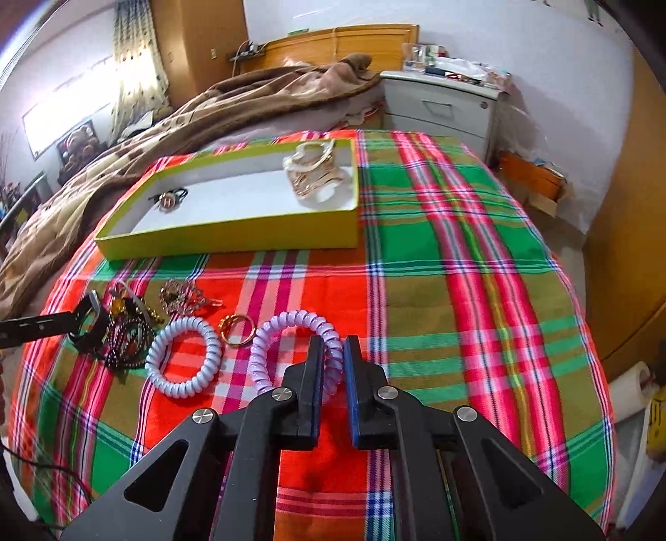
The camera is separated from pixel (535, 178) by 71.0 centimeters.
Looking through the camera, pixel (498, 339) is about 12.8 centimeters away.
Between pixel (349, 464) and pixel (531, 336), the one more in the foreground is pixel (349, 464).
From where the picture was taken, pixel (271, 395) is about 7.6 centimeters away.
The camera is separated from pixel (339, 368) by 11.7 centimeters.
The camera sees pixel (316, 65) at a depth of 111.1 centimeters.
